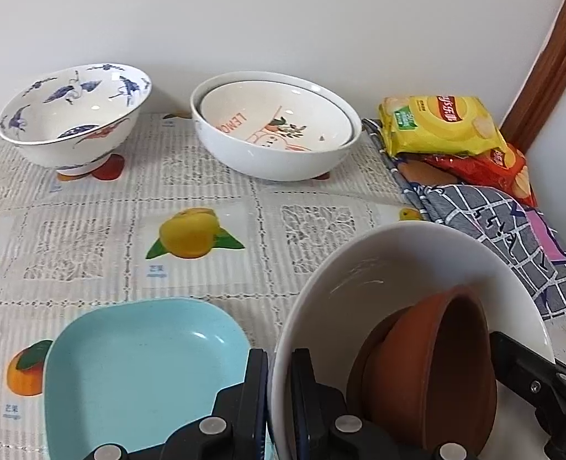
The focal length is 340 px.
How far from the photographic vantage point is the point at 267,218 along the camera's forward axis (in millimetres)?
336

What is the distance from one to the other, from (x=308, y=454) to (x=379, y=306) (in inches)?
2.98

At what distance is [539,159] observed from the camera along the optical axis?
550 mm

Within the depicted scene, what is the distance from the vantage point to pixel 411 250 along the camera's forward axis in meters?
0.12

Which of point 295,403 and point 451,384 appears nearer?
point 295,403

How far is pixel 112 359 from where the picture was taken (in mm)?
206

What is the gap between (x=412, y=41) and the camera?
1.456ft

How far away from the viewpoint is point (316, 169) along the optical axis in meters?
0.35

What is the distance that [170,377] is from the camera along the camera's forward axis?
0.21 m

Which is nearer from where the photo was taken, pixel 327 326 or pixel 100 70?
pixel 327 326

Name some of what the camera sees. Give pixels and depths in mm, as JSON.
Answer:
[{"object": "table", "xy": [90, 242], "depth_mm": 277}, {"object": "white bowl", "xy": [399, 270], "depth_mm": 128}, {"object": "pale-blue plate", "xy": [139, 375], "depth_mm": 205}]

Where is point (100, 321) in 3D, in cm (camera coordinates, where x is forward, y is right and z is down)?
(20.5, -12.7, 6.0)

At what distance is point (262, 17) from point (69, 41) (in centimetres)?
25.3

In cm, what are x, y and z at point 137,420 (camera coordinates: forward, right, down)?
(18.5, -9.8, 12.4)

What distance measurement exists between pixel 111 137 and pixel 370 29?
0.38 metres

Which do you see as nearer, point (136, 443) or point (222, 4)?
point (136, 443)

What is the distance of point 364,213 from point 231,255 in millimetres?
157

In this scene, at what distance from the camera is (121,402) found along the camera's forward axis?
0.19m
